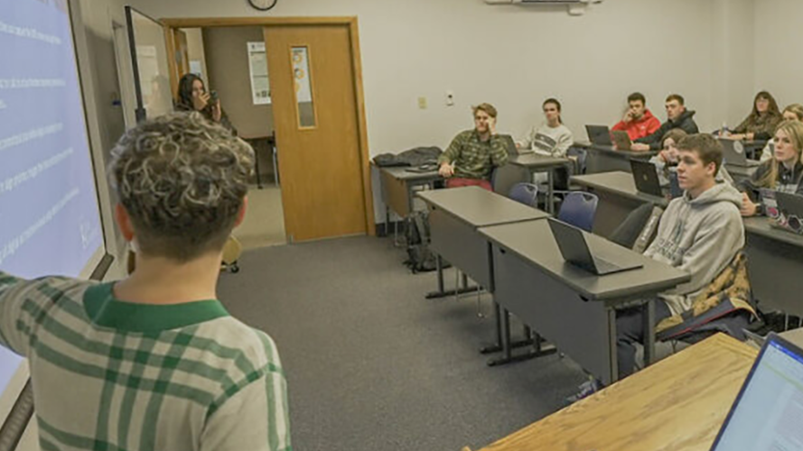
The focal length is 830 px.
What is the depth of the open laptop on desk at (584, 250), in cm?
343.8
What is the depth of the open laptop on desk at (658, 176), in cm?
519.9
